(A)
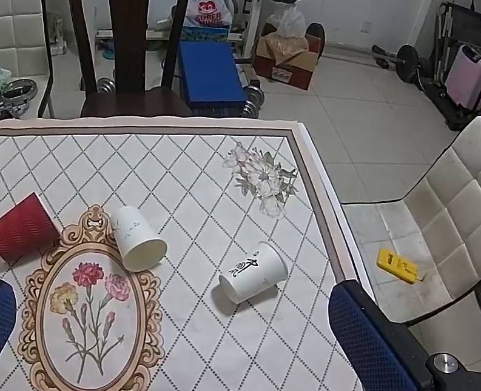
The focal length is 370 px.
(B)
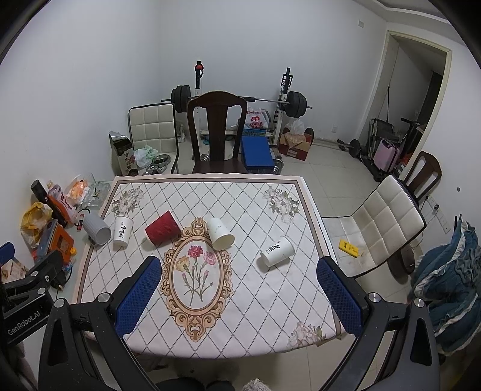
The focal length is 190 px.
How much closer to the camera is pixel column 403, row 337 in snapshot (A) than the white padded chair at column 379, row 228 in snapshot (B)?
77.4 cm
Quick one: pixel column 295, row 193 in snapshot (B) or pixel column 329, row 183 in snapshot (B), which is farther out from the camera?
Pixel column 329, row 183 in snapshot (B)
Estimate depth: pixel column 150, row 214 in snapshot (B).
64.0 cm
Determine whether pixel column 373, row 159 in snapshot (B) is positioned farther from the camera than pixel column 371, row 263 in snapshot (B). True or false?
True
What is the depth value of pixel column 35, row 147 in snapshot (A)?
67.3 cm
